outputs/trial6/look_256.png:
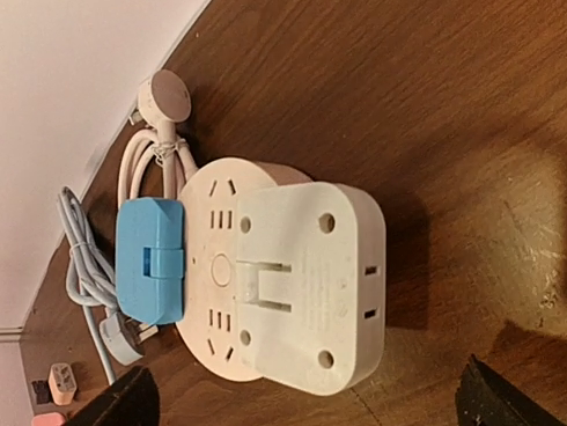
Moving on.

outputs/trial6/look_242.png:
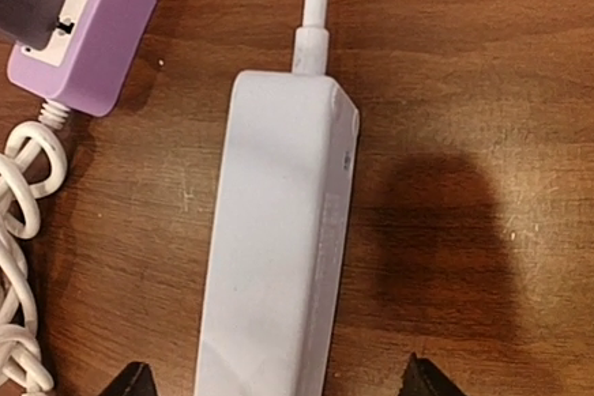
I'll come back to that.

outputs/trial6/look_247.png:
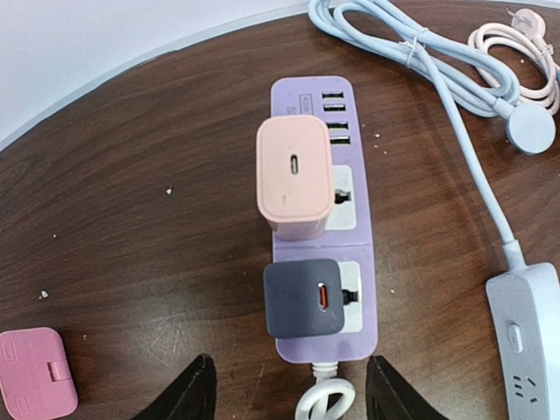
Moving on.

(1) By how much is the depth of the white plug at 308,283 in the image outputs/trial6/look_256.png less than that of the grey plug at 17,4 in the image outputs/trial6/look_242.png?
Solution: 1.8 inches
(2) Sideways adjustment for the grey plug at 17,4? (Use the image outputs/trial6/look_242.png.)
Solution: left by 4.0 inches
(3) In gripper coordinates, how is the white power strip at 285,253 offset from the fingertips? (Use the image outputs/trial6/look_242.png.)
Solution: right by 0.1 inches, up by 0.7 inches, forward by 1.1 inches
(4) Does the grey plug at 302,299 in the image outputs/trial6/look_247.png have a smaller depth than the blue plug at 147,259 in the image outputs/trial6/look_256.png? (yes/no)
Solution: yes
